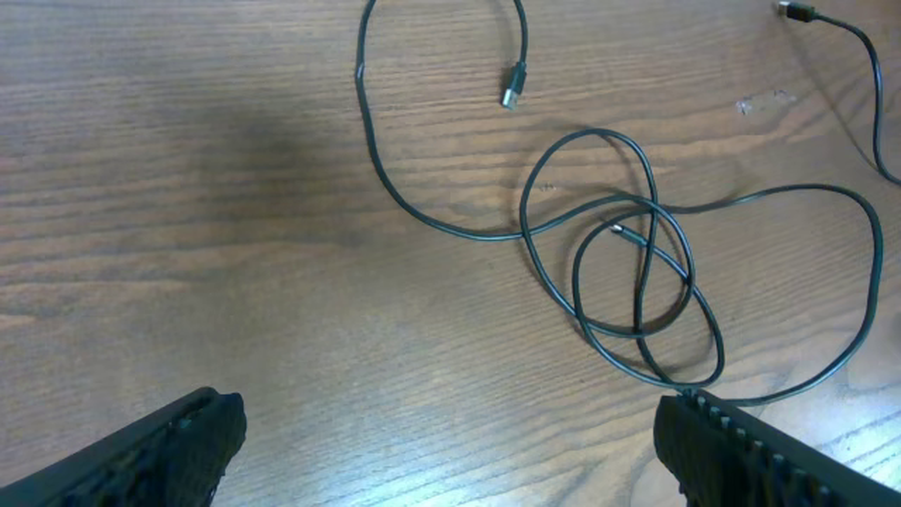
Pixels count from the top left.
The small USB plug near [517, 78] is located 311 millimeters from the end effector's fingertips.
